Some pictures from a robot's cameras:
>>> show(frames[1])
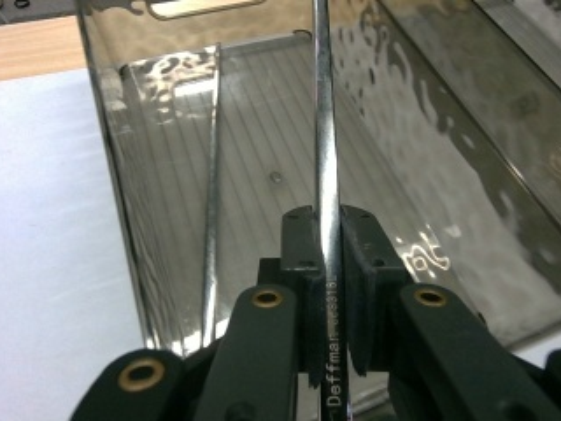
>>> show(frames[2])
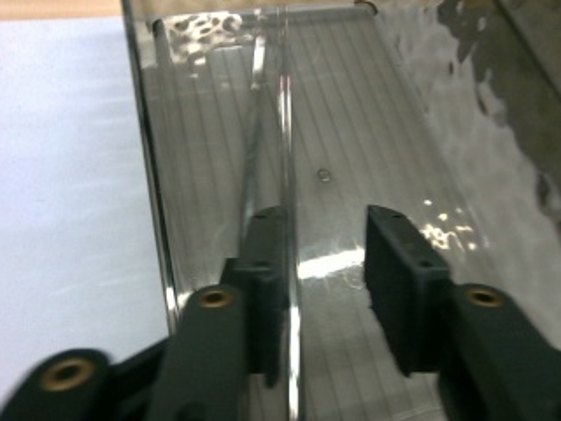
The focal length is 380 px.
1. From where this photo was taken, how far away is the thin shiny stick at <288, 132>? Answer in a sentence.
The distance from the camera to the thin shiny stick at <288, 132> is 8.3 inches.
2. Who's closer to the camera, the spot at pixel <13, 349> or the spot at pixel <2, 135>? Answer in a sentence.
The spot at pixel <13, 349> and the spot at pixel <2, 135> differ in depth, and the closer of them is the spot at pixel <13, 349>.
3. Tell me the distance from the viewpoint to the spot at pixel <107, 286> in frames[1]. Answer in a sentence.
Seen from the camera, the spot at pixel <107, 286> in frames[1] lies at a depth of 7.8 inches.
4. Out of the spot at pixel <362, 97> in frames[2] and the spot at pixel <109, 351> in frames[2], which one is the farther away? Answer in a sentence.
Out of the spot at pixel <362, 97> in frames[2] and the spot at pixel <109, 351> in frames[2], the one further from the camera is the spot at pixel <362, 97> in frames[2].
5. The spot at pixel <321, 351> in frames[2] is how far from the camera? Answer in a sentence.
The distance from the camera to the spot at pixel <321, 351> in frames[2] is 6.5 inches.
